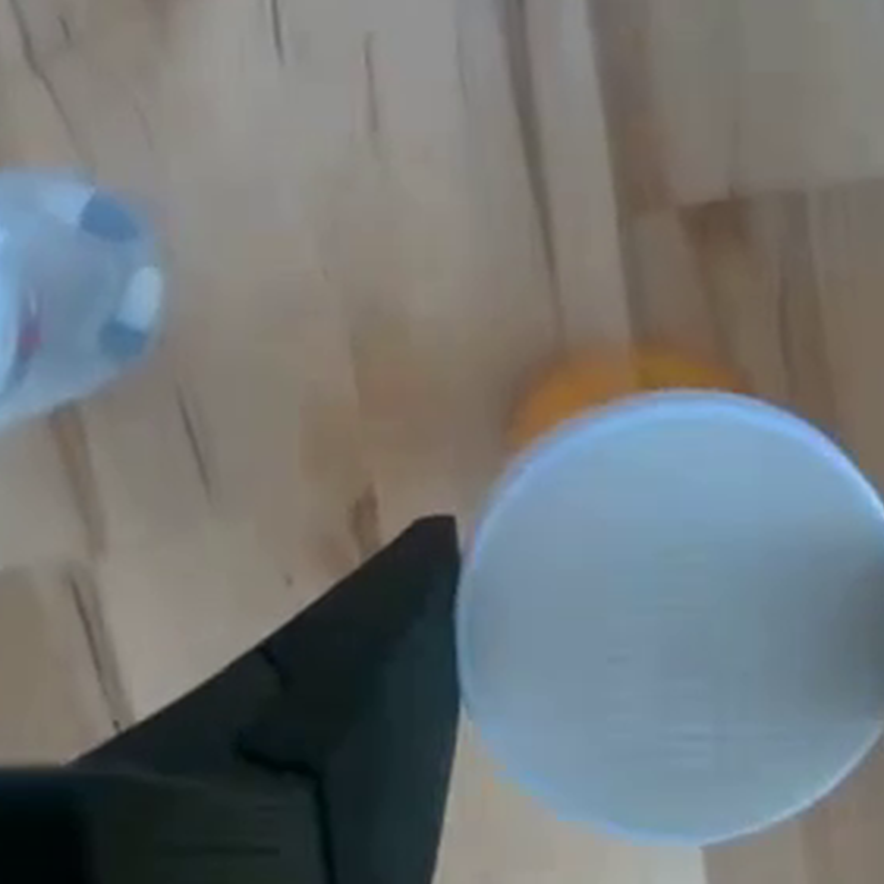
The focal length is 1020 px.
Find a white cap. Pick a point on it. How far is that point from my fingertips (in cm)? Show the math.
Where the fingertips would meet: pixel (675, 555), depth ≈ 10.9 cm
White cap: pixel (687, 615), depth ≈ 9.1 cm
Forward = object depth - fingertip depth = 9.1 - 10.9 = -1.8 cm
Right of the fingertips ≈ -0.1 cm
Down from the fingertips ≈ 0.2 cm
Straight-line distance = √(forward² + right² + down²) = √((-1.8)² + (-0.1)² + 0.2²) = 1.8 cm
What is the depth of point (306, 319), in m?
0.16
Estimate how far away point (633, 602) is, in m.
0.09
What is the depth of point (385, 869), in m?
0.07
